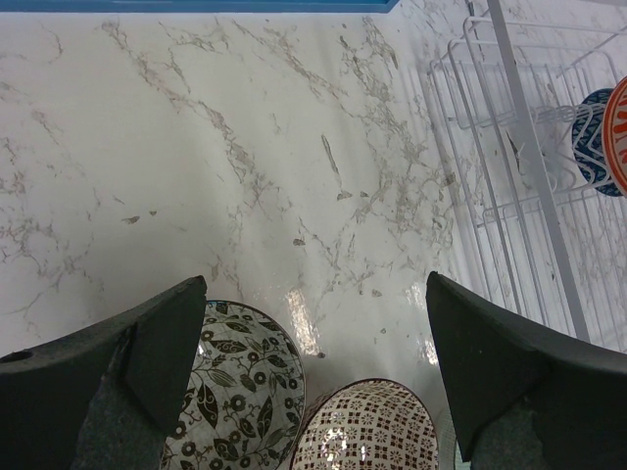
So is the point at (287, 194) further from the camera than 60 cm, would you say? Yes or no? No.
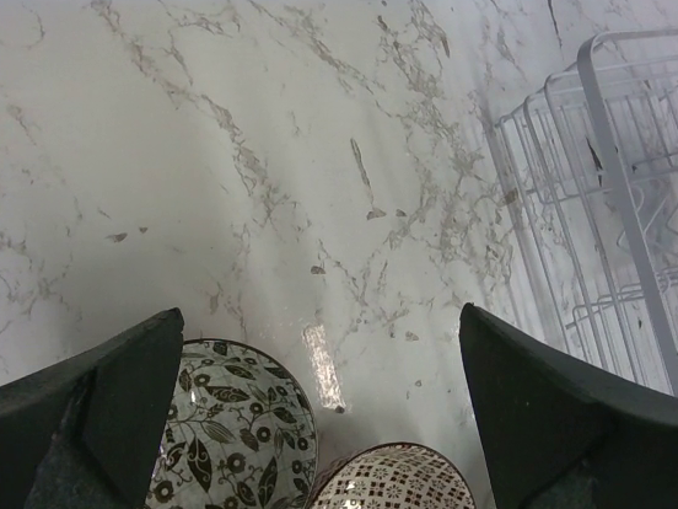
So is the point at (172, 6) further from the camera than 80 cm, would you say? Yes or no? No.
